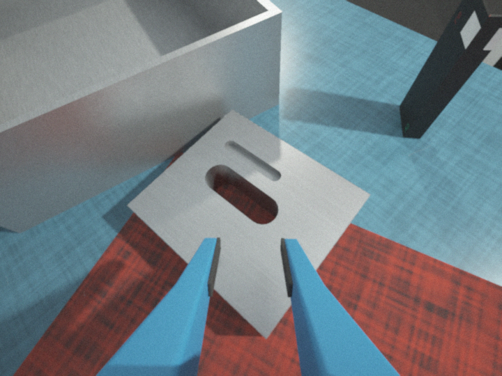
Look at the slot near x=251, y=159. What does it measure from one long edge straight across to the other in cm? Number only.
1.0

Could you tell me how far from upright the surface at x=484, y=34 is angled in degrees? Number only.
0

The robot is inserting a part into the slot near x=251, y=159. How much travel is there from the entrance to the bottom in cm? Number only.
0.6

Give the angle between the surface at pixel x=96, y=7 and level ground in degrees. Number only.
0

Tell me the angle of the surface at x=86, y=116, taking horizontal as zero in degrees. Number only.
90

